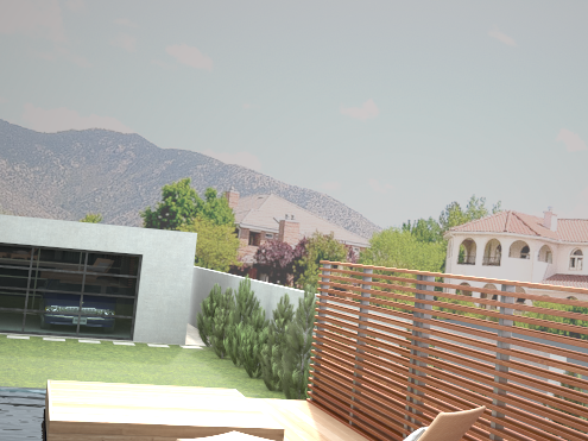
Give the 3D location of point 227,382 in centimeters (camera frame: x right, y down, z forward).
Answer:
(-119, 295, 1965)

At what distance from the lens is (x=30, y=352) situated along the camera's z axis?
22.2m

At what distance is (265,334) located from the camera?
20440 mm

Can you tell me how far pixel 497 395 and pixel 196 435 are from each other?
2846 mm

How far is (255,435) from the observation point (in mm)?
9480

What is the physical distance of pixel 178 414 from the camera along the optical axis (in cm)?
991

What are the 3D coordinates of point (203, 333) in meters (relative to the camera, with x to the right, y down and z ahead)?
(-2.13, 2.69, 25.74)

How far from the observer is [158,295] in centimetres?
2656

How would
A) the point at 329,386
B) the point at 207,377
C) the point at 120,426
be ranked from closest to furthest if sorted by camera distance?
1. the point at 120,426
2. the point at 329,386
3. the point at 207,377

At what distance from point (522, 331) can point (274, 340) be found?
11.6 metres

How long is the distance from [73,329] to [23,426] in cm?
1636

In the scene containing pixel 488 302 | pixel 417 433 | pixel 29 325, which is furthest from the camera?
pixel 29 325

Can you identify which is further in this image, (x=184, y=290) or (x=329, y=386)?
(x=184, y=290)

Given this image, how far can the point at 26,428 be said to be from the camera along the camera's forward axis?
395 inches

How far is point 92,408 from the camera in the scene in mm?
9874

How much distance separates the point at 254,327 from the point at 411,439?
13.5 m

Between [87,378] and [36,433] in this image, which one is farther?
[87,378]

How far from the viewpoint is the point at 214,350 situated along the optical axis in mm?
23937

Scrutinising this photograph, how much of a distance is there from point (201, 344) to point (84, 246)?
3819 millimetres

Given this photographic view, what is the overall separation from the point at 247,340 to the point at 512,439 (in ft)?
43.3

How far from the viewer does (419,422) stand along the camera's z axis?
31.6 feet

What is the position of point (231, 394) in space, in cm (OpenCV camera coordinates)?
(-66, 186, 1154)

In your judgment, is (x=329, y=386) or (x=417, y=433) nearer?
(x=417, y=433)
